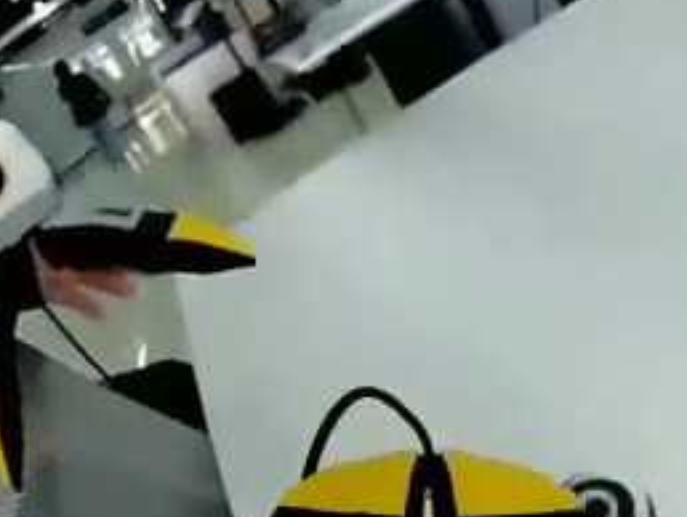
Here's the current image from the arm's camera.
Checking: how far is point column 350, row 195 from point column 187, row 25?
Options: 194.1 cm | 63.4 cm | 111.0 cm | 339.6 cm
339.6 cm
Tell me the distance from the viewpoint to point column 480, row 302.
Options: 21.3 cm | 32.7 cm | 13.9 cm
32.7 cm
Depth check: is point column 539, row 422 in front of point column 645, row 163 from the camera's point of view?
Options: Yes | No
Yes
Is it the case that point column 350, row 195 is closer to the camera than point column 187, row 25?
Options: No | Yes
Yes
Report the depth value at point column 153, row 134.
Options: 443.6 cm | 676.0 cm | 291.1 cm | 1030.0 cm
443.6 cm
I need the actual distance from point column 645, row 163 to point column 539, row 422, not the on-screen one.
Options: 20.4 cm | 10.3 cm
20.4 cm
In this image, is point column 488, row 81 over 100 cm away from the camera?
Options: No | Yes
No
